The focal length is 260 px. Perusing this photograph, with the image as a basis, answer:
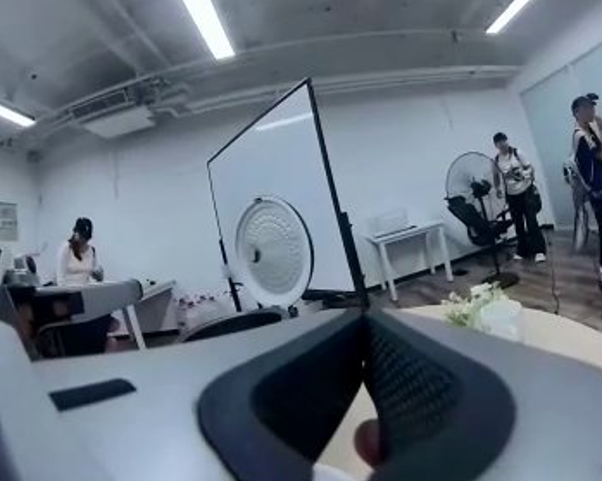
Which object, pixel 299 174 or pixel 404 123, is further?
pixel 404 123

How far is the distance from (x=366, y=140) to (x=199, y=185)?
2309mm

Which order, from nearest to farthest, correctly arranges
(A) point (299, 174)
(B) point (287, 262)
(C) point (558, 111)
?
(B) point (287, 262) < (A) point (299, 174) < (C) point (558, 111)

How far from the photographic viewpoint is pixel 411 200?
10.563ft

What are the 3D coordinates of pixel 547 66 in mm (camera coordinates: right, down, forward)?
(3353, -2326, 2014)

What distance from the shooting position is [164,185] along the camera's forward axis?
3441 mm

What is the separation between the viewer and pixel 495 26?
1706 millimetres

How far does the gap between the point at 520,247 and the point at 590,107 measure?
6.447ft

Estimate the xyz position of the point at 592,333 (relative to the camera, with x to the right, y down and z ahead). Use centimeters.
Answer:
(59.1, 24.9, 34.1)

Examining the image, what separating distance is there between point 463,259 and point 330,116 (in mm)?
2757

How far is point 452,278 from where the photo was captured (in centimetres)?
284.2

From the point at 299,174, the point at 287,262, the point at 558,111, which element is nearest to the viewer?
the point at 287,262

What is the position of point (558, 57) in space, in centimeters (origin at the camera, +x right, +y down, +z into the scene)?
(332.7, -232.4, 178.4)

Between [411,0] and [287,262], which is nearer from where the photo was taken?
[287,262]

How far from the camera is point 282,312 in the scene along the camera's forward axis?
0.60 m

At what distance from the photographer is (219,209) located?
1.91 meters

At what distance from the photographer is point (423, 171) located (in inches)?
125.59

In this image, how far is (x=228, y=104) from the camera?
293.6 cm

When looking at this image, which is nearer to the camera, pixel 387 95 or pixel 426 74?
pixel 426 74

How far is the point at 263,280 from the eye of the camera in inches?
26.63

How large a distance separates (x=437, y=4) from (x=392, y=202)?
2.96 metres

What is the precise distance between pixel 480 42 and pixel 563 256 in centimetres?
378.2

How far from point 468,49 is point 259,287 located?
180.36 inches
